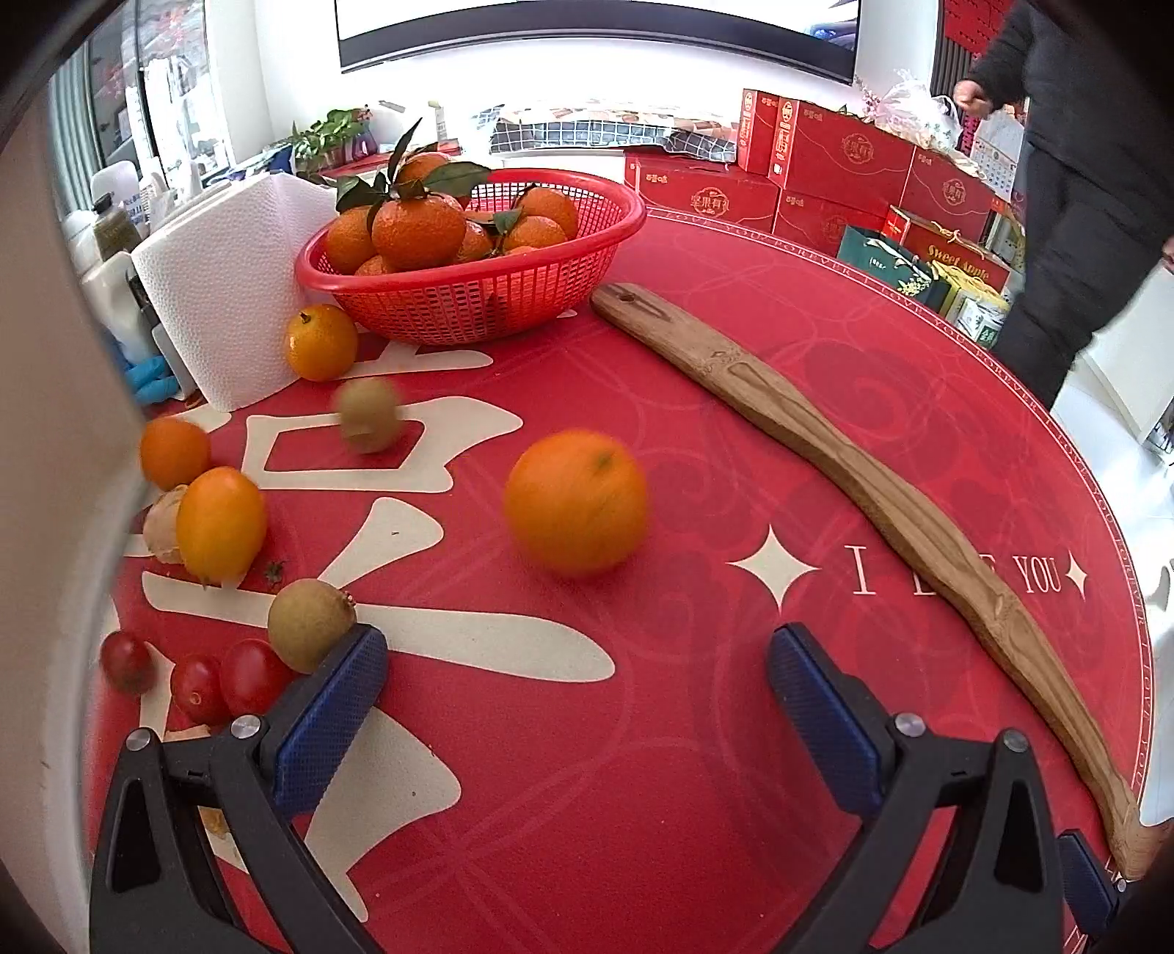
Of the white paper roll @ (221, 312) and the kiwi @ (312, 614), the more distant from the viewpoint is the white paper roll.
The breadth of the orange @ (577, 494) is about 3.5 cm.
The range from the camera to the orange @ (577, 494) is 10.3 cm.
